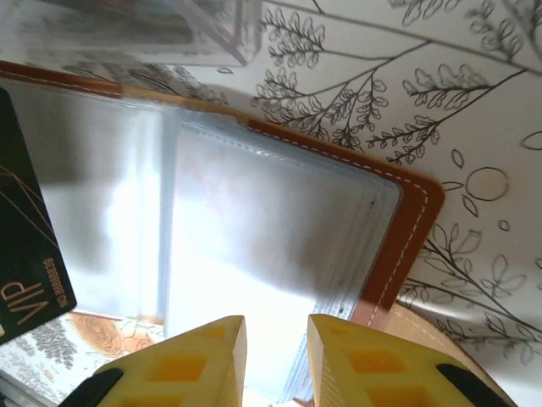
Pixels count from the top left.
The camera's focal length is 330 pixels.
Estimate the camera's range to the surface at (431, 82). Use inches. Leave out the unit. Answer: 3.1
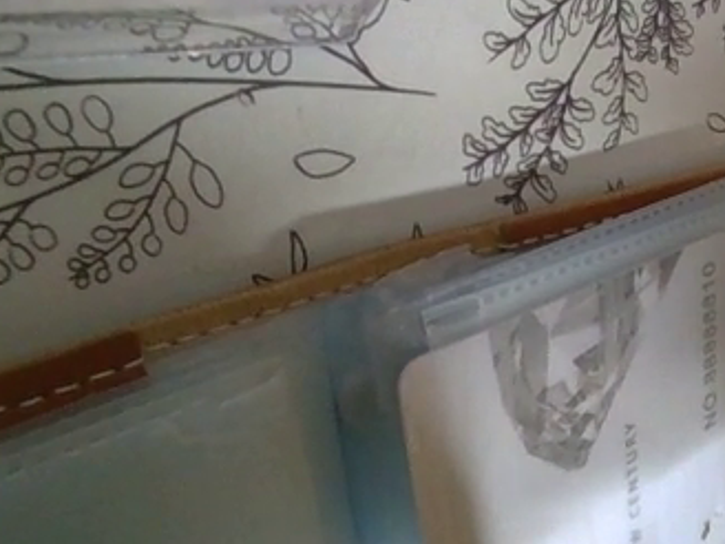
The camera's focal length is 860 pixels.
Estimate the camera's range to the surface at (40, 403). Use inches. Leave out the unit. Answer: 3.3
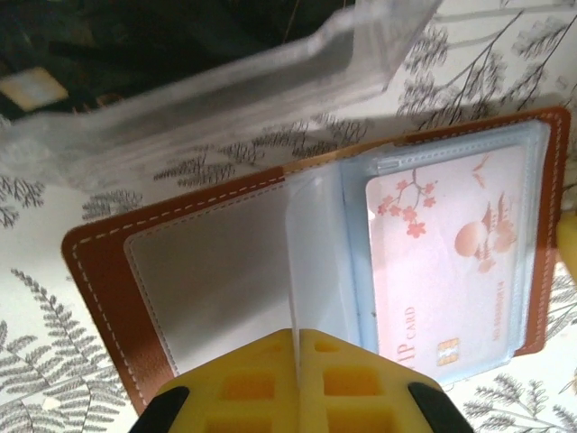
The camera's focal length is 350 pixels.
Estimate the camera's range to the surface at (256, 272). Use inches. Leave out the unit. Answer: 4.6
